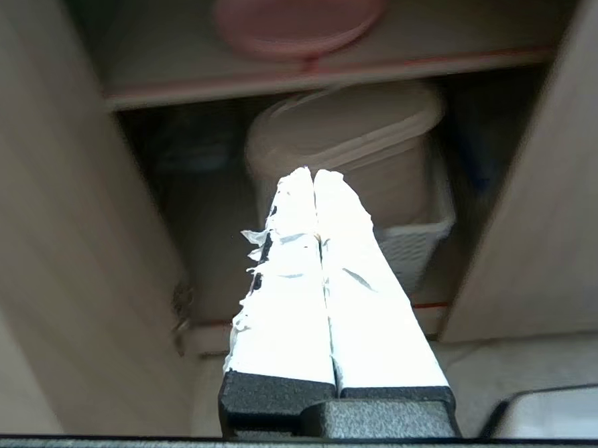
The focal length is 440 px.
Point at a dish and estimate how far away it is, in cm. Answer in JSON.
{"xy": [299, 11], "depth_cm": 54.7}
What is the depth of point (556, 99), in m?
0.34
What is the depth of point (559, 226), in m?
0.48
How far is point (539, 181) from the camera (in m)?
0.42
